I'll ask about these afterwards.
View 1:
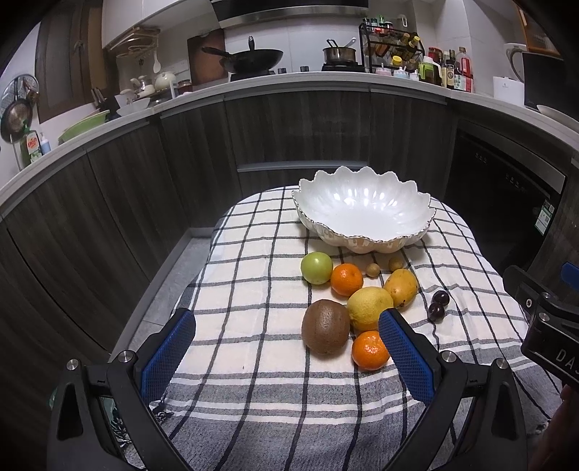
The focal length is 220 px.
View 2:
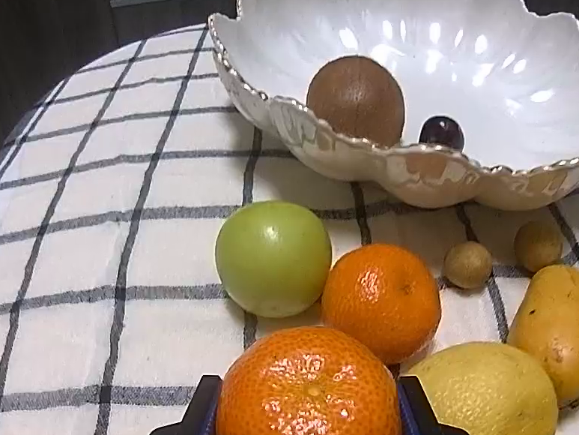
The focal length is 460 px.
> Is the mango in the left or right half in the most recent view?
right
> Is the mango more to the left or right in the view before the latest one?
right
